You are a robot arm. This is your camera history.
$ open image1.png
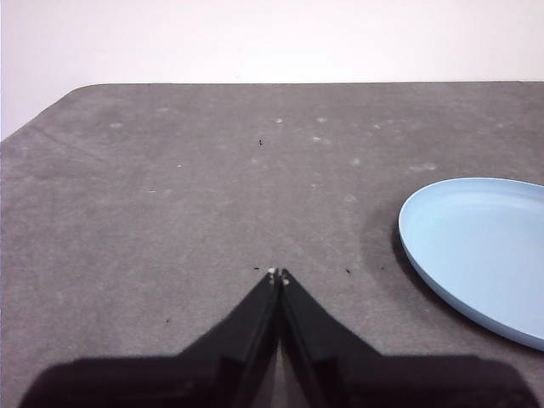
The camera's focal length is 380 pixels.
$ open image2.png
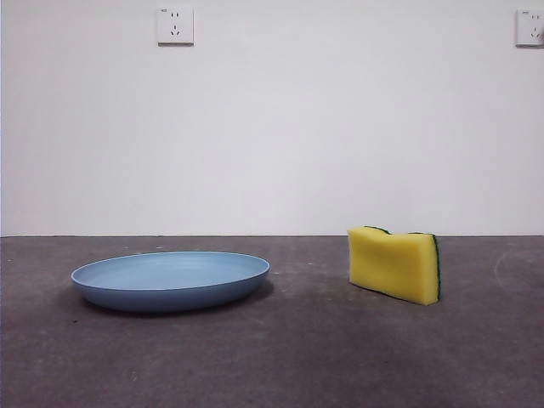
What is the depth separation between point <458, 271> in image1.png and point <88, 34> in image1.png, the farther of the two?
Relative to the camera, point <88, 34> in image1.png is deeper than point <458, 271> in image1.png by 38.8 cm.
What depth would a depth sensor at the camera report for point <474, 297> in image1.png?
Point <474, 297> in image1.png sits 28.2 cm from the camera.
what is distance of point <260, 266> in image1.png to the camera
By my estimate, point <260, 266> in image1.png is 31.2 cm from the camera.
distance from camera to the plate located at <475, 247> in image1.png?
The plate located at <475, 247> in image1.png lies at roughly 32.9 cm from the camera.
